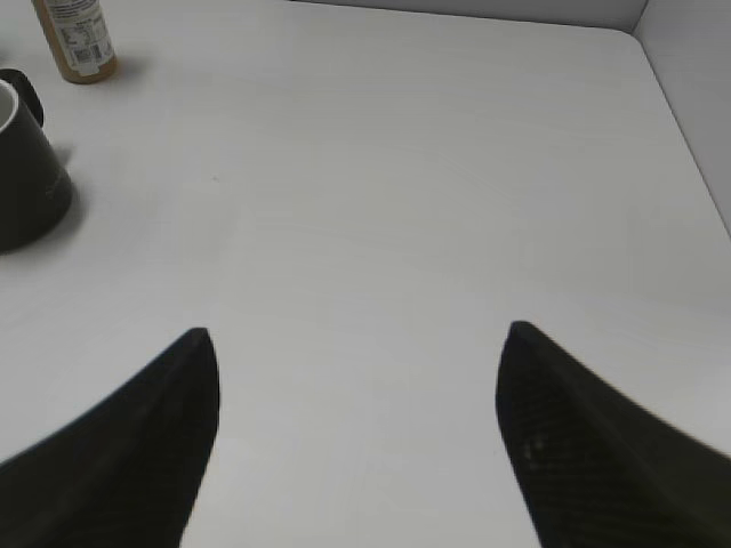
Input: how much left or right till im lined up with the black mug
[cm]
Output: 21.1 cm to the left
Input: What advance is still needed to bring the fingertips level with the black mug, in cm?
Output: 26.5 cm
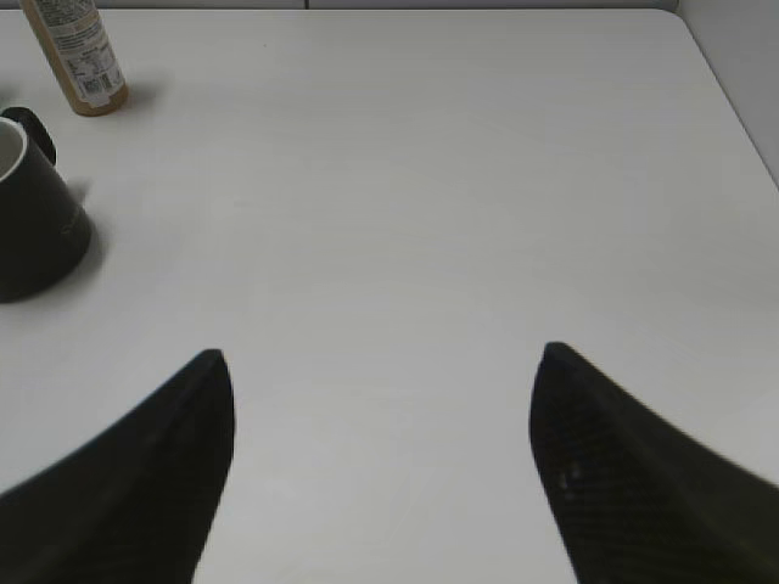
Input: how much left or right till im lined up with the black mug
[cm]
Output: 20.8 cm to the left
Input: What advance is still needed to bring the fingertips level with the black mug, in cm?
Output: 25.9 cm
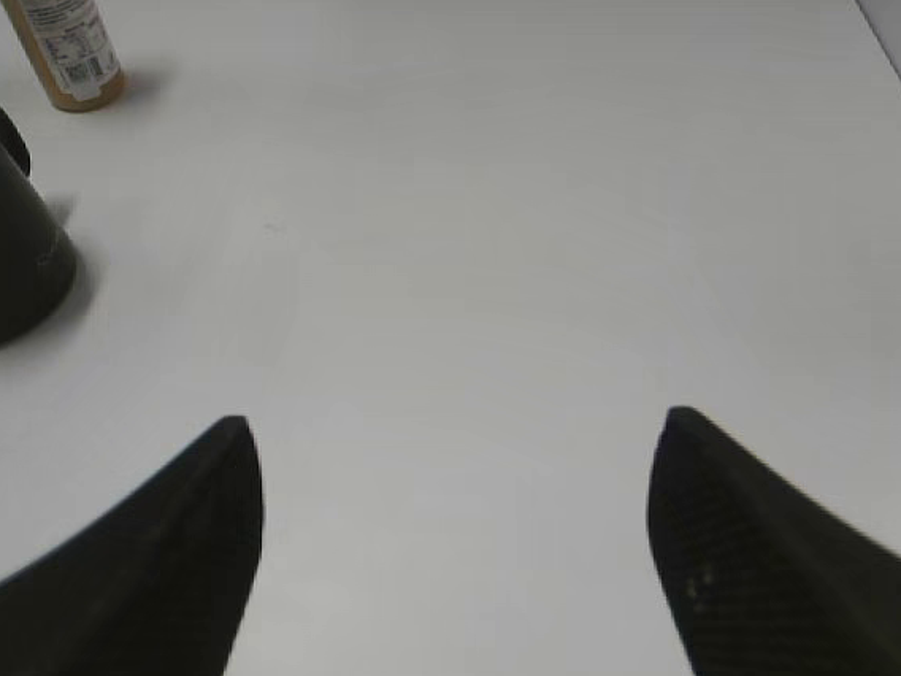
Input: how much left or right till im lined up with the black mug
[cm]
Output: 20.8 cm to the left
Input: What advance is still needed to bring the fingertips level with the black mug, in cm?
Output: 25.8 cm
